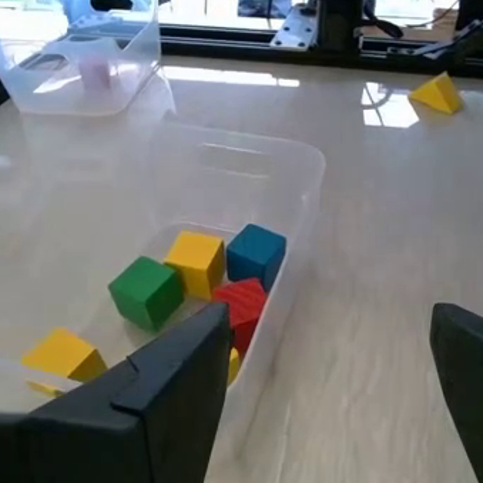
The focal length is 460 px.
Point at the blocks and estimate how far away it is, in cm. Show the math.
Position in the image: (194, 284)
Endpoints: (189, 295), (199, 233)
Span in pixels = √((199 − 189)² + (295 − 233)²) = 63 px
True span ≈ 4.1 cm
Distance = focal length × true span / span in pixels = 460 × 4.1 / 63 = 29.9 cm
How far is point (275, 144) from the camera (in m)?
0.31
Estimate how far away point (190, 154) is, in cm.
33.3
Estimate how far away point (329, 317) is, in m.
0.30
